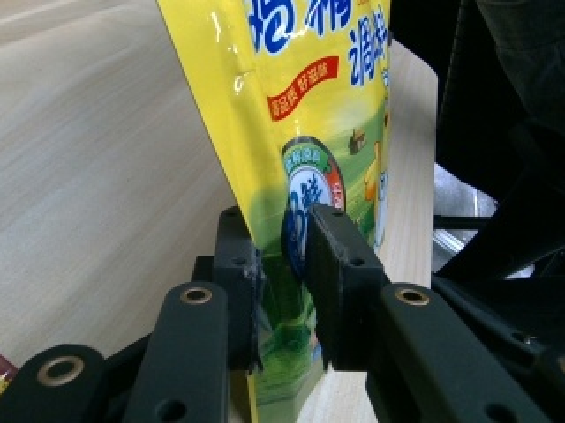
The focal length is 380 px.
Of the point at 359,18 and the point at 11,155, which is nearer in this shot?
the point at 359,18

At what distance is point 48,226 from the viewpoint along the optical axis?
13.5 centimetres

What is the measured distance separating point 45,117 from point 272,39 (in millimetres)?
126

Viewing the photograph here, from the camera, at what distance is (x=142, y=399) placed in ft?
0.154

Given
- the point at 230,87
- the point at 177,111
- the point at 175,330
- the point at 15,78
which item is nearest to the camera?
the point at 175,330

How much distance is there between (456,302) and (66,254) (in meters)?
0.125

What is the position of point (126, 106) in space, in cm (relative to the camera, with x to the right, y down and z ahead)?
(-8.1, -5.4, 19.0)

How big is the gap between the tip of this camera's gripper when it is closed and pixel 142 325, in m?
0.064

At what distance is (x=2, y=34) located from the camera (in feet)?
0.569

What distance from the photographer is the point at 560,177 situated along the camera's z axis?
1.219ft

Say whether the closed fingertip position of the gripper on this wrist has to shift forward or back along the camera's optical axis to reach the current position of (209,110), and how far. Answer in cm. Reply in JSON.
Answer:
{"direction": "back", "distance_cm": 3.3}

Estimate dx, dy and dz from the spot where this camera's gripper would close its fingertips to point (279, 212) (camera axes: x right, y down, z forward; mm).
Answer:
(-1, -6, -15)

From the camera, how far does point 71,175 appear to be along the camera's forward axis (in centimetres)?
15.2

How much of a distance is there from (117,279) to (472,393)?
0.122 metres

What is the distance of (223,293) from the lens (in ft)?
0.236

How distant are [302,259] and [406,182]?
204mm

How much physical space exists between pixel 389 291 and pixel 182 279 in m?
0.100

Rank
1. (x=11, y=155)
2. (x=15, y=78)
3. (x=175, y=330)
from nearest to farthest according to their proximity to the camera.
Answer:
(x=175, y=330), (x=11, y=155), (x=15, y=78)

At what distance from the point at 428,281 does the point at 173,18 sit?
21.3 centimetres

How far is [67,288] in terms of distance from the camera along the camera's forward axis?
0.415ft

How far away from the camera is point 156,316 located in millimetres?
138

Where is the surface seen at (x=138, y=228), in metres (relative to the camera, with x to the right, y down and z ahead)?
(-0.060, 0.007, 0.155)

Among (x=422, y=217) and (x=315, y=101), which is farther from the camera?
(x=422, y=217)

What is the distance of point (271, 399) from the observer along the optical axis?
11.4 cm

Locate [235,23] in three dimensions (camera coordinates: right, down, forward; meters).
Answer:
(-0.010, -0.039, 0.079)

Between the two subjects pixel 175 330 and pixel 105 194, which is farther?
pixel 105 194

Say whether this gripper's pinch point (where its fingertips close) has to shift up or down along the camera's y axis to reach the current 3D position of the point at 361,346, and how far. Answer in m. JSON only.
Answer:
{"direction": "down", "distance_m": 0.022}
